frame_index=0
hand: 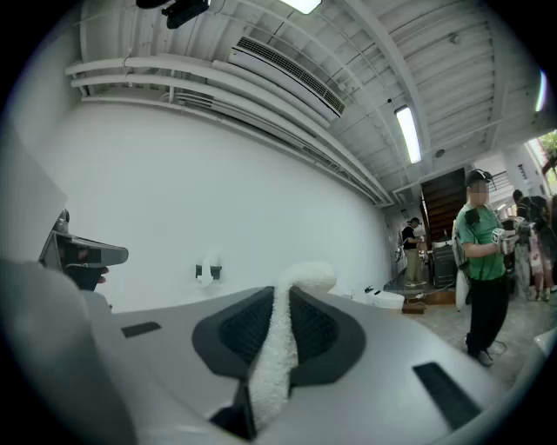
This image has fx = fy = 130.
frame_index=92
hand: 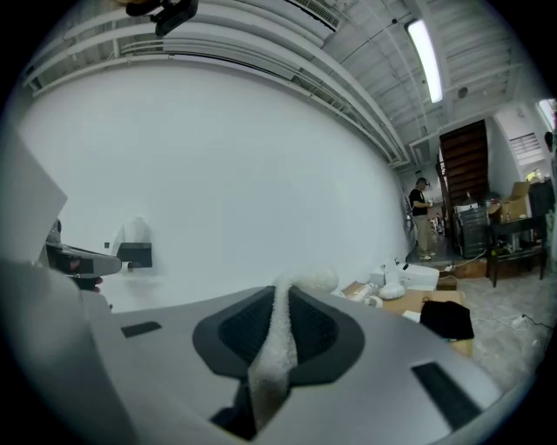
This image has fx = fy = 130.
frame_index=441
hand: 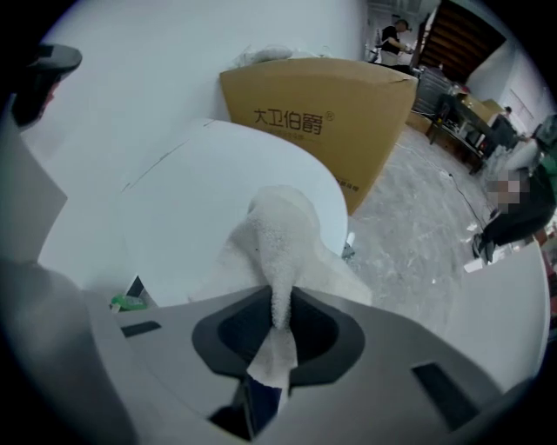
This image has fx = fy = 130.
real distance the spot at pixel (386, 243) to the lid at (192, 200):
85.2 centimeters
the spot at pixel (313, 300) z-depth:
7.9 centimeters
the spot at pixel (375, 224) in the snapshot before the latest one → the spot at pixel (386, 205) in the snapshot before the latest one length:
68.9 centimeters
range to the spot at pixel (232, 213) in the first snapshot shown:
103.8 centimeters
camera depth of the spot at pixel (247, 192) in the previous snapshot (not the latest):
64.2 centimeters
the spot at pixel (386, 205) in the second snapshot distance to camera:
170.4 centimeters
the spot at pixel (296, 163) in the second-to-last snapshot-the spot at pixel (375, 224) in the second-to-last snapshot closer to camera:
the spot at pixel (296, 163) in the second-to-last snapshot
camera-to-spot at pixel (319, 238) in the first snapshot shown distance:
155.4 centimeters
